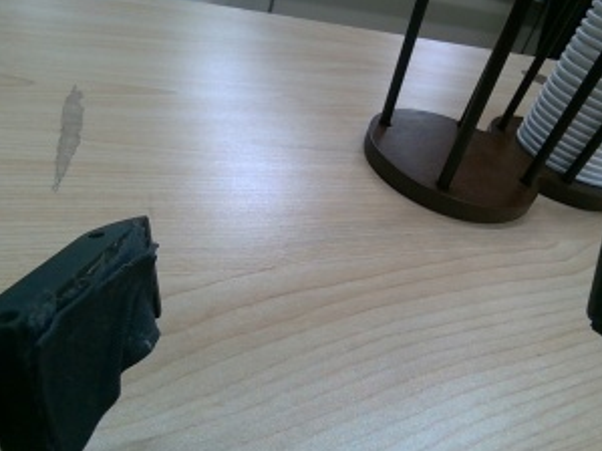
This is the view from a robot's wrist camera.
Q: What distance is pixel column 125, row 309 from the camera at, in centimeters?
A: about 7.8 cm
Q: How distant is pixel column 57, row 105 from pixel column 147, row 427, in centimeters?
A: about 17.8 cm
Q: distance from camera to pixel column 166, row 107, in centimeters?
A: about 25.0 cm
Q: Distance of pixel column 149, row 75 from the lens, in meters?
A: about 0.275 m
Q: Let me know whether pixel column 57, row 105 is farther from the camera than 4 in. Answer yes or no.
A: yes
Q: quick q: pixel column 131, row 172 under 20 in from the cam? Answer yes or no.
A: yes
